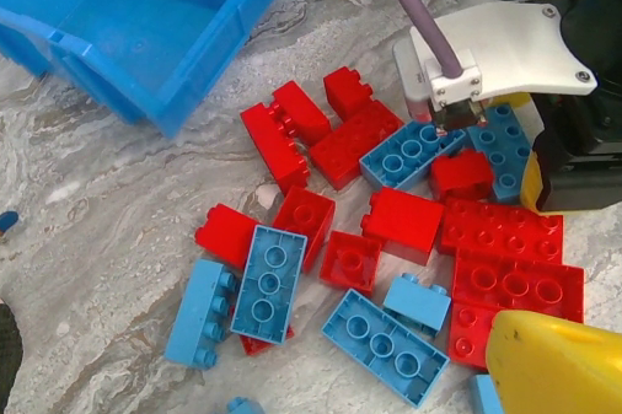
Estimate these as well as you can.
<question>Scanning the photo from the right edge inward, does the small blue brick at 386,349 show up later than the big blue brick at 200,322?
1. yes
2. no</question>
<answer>2</answer>
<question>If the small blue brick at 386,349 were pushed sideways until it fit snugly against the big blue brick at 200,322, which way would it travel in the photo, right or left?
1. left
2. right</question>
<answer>1</answer>
